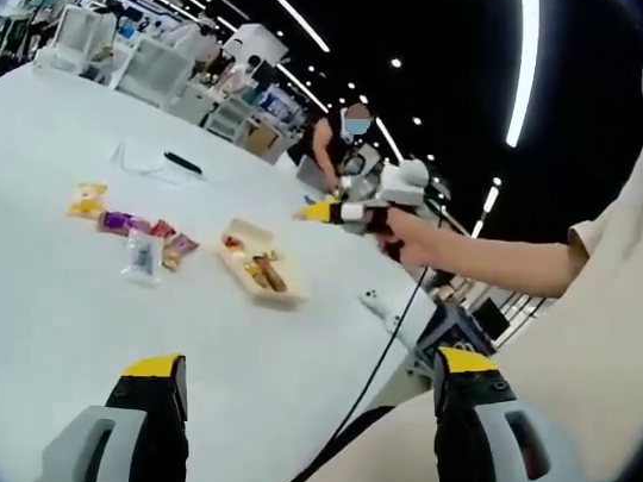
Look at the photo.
Q: Measure the straight-line distance from the surface at <276, 414> to the surface at <272, 214>.
A: Around 61cm
Q: distance the surface at <254, 370> and the surface at <266, 127>
A: Around 472cm
Q: Distance of the surface at <254, 370> from the lens?
A: Around 29cm
